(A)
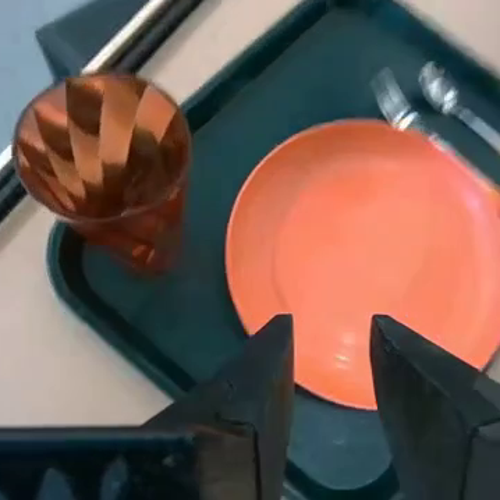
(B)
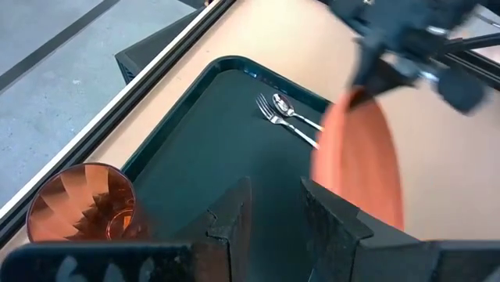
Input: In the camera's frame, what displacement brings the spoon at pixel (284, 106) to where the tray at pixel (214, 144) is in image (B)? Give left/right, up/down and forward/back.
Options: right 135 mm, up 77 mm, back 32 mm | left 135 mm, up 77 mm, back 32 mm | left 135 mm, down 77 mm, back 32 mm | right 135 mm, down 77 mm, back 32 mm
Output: left 135 mm, down 77 mm, back 32 mm
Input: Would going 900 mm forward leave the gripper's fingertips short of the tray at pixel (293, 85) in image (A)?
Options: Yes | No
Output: No
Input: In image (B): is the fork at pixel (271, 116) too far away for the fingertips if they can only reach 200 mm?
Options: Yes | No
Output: Yes
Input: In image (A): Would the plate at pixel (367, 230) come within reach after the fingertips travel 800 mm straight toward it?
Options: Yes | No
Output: Yes
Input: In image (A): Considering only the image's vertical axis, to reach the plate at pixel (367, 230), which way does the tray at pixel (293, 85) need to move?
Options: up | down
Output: down
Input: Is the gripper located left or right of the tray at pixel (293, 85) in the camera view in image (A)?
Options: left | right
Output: right
